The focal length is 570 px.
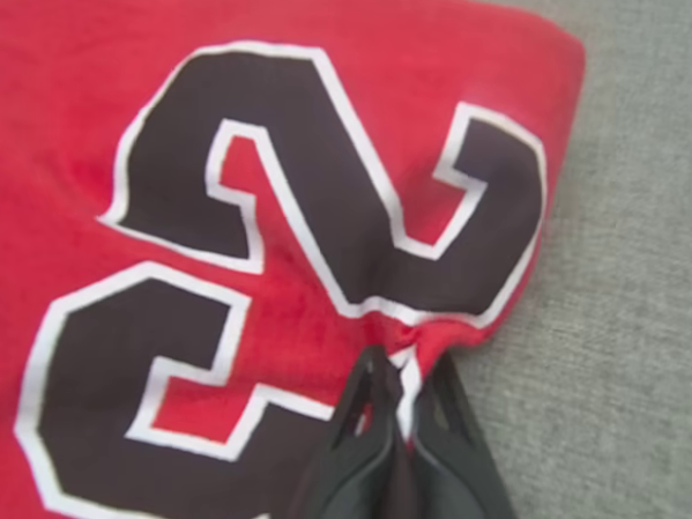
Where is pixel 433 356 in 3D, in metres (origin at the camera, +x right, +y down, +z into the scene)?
(0.013, 0.015, 0.086)

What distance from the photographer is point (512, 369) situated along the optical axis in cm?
9.8

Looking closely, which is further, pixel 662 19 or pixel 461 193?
pixel 662 19

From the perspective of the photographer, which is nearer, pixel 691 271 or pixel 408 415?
pixel 408 415

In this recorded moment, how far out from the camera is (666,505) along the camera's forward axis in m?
0.081

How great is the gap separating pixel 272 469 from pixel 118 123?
0.077 meters

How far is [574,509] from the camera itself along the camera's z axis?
8.3 cm

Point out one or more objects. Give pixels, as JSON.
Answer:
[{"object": "black number", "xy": [140, 346]}]

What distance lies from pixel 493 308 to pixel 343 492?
41 millimetres

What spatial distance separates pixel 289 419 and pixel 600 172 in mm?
83

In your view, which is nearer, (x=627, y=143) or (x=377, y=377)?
(x=377, y=377)

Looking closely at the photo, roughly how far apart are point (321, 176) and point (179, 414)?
45 mm

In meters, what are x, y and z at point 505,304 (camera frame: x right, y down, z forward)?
(0.027, 0.008, 0.094)

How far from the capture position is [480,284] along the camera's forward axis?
0.092m

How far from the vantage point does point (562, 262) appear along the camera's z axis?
0.109 meters

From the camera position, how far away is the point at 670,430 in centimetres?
8.7

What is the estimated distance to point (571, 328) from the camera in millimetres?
100

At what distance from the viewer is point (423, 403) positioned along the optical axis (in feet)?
0.260
